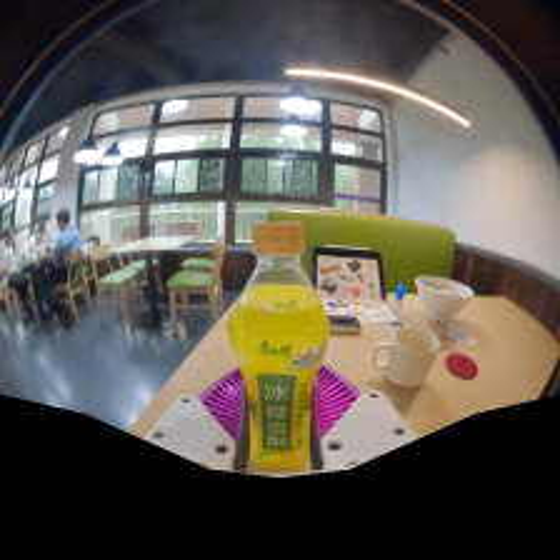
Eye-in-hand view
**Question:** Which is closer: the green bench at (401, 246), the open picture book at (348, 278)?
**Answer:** the open picture book

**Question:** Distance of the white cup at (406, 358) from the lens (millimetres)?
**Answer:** 256 millimetres

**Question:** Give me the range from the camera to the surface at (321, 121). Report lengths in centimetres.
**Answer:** 264.3 centimetres

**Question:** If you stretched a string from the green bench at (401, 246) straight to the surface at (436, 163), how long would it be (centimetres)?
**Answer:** 141.0 centimetres

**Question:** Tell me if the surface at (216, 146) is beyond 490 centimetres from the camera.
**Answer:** no

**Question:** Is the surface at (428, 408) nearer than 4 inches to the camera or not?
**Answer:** no

